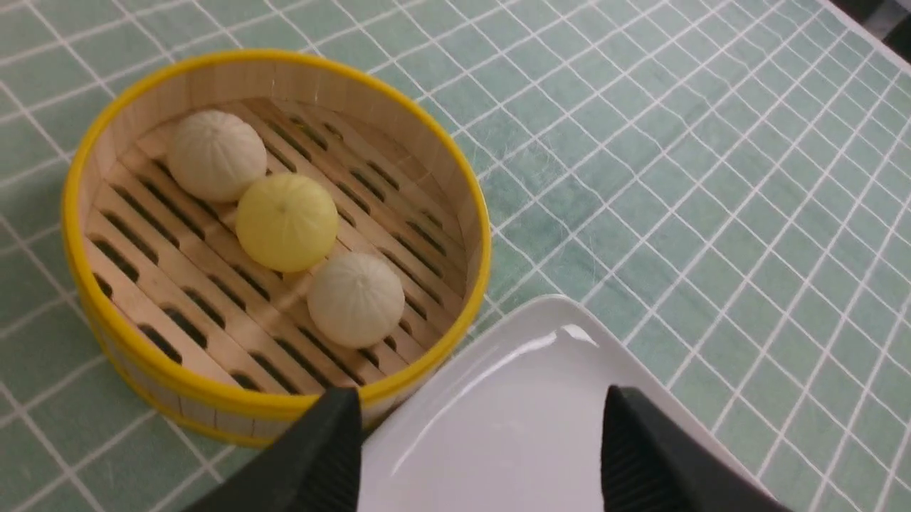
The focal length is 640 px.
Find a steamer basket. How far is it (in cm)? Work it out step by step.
Pixel: (216, 347)
Endpoints: (78, 286), (480, 194)
Apparent span = sqrt((480 - 78)**2 + (286 - 194)**2) = 412 px
Real span ~ 21.9 cm
Depth = focal length * real span / apparent span = 640 * 21.9 / 412 = 34.0 cm
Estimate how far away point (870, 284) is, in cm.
53.6
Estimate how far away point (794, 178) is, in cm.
57.6
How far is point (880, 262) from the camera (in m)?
0.554
